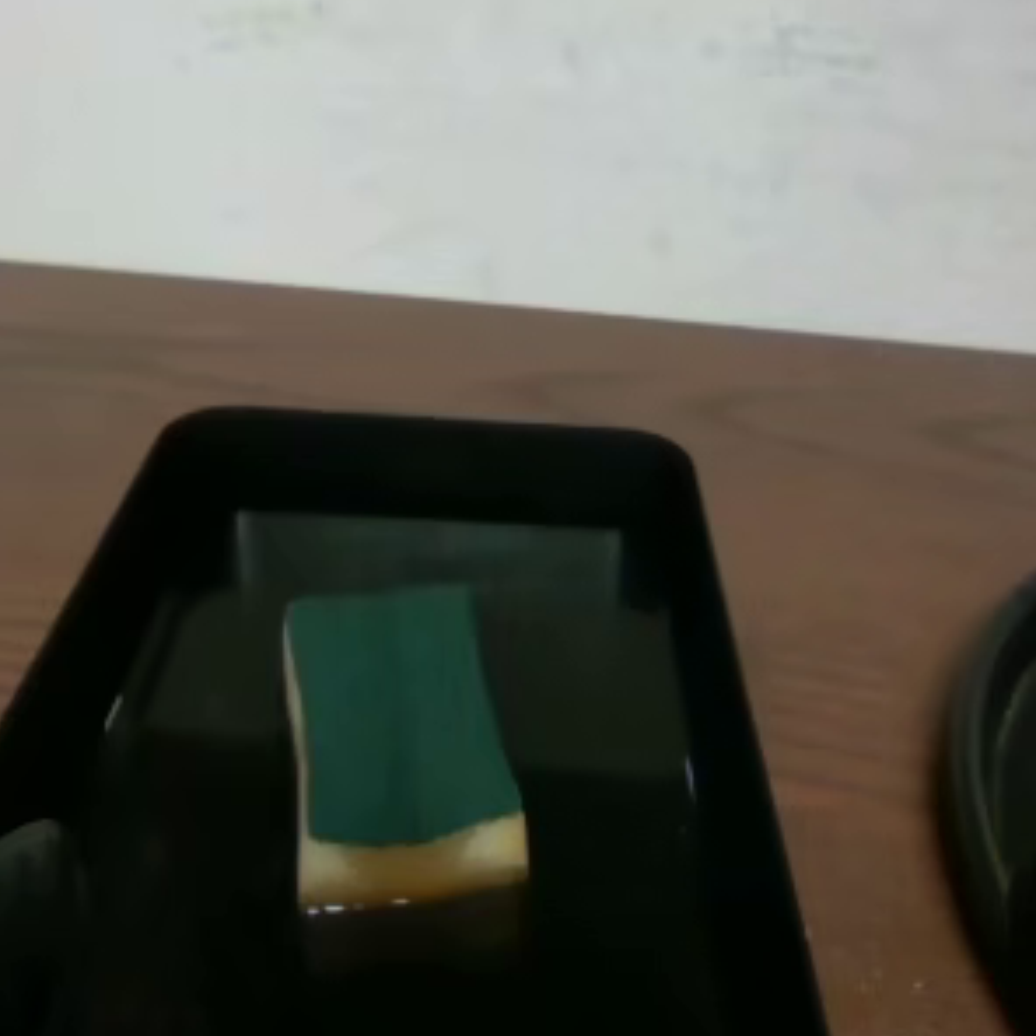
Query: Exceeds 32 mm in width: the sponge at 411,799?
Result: Yep.
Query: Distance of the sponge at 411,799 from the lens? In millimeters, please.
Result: 278
